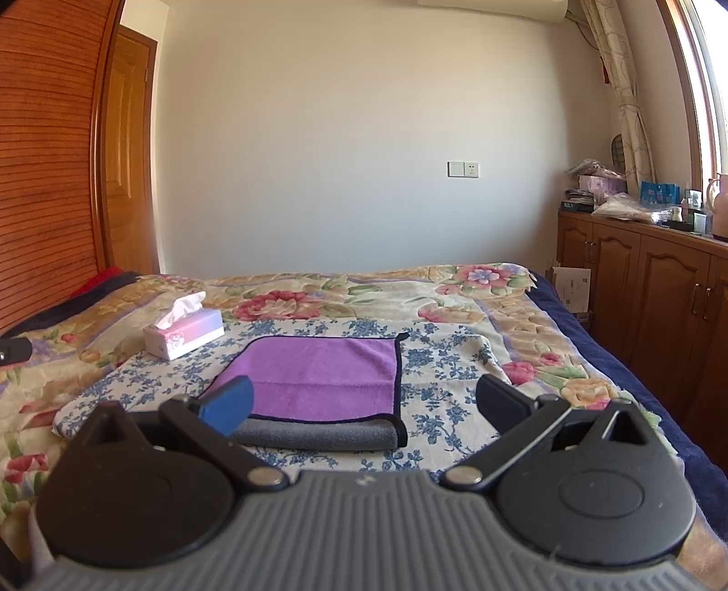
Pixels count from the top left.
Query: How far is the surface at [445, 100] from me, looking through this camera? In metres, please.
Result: About 1.422 m.
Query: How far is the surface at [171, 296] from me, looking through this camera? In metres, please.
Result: About 0.873 m.
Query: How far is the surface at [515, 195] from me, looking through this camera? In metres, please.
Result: About 1.524 m.
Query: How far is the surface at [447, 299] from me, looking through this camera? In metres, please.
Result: About 0.815 m.
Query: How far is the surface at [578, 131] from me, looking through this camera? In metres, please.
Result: About 1.372 m.
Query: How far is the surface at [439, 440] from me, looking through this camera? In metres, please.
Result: About 0.312 m.
